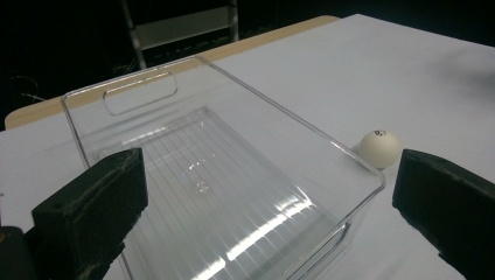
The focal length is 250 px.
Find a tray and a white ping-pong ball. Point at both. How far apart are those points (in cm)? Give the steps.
Tray: pixel (262, 190), depth ≈ 26.4 cm
White ping-pong ball: pixel (381, 146), depth ≈ 25.7 cm
Difference across the image ≈ 12.9 cm
Depth difference = 26.4 − 25.7 = 0.7 cm
Total distance = √(difference across the image² + depth difference²) = √(12.9² + 0.7²) = 12.9 cm
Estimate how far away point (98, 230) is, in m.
0.06
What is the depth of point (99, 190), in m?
0.06
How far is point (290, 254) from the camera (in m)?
0.21
